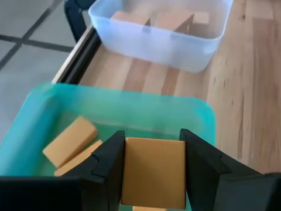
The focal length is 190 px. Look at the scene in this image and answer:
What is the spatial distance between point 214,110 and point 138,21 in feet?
0.598

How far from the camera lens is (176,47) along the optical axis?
0.824ft

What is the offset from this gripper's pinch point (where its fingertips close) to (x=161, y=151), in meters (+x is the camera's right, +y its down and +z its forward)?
(0.003, 0.001, -0.022)

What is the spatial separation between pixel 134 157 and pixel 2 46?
2.136 m

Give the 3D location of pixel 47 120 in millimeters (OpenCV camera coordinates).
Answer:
(-111, 18, 220)

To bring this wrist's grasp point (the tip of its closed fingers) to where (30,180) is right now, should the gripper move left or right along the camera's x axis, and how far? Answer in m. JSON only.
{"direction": "left", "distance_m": 0.027}

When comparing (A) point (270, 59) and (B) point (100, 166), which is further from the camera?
(A) point (270, 59)

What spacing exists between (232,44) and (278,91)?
0.100m

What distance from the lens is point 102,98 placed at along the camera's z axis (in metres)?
0.208

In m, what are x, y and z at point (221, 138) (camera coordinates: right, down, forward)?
(0.095, 0.038, 0.224)

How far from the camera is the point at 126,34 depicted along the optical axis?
0.874 ft

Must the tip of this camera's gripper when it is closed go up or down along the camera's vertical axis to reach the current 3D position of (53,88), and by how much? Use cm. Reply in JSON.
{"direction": "up", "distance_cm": 3.8}

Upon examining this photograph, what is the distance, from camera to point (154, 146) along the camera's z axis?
0.089 m

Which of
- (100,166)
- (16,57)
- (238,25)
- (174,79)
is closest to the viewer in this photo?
(100,166)

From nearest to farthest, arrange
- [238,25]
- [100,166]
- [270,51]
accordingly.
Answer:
[100,166], [270,51], [238,25]

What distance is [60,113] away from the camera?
23.8 cm

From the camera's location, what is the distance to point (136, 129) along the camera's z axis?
0.770 ft

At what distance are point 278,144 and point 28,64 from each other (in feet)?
5.731

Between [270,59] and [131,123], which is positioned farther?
[270,59]

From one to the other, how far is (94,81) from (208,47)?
0.536 feet

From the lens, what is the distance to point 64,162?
205mm

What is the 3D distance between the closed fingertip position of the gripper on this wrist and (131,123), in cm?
12.6

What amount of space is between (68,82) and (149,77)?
11.9 centimetres

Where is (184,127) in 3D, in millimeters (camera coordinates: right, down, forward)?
(50, 26, 222)

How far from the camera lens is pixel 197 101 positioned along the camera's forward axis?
0.176m

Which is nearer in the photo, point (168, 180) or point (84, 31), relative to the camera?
point (168, 180)

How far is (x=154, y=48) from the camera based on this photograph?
0.268 meters
